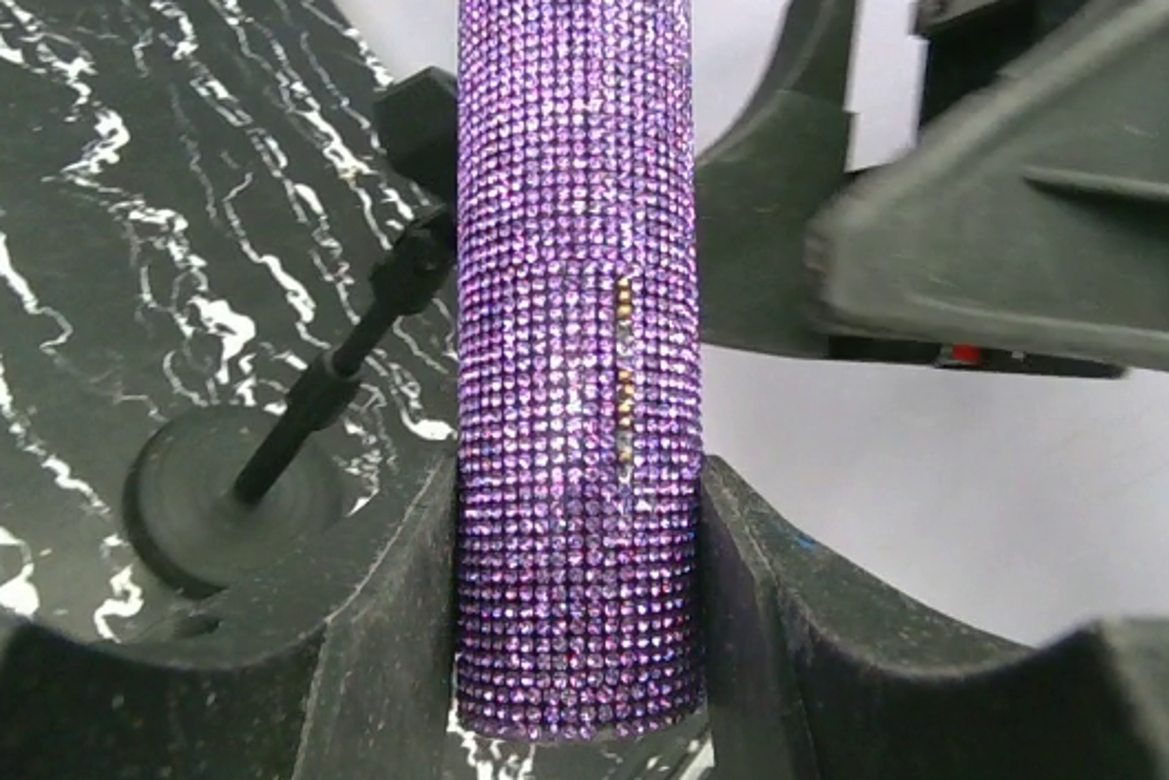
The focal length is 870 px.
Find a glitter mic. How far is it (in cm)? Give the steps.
Position in the image: (580, 348)
Edges: (460, 285), (694, 285)
Size in the image = 694 − 460 = 234 px
Real size ≈ 3.5 cm
Distance = focal length × real size / size in the image = 870 × 3.5 / 234 = 13.0 cm
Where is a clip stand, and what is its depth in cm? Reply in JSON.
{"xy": [233, 487], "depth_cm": 44.3}
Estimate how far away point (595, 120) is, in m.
0.125
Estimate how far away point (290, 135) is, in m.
0.622
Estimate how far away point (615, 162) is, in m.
0.125
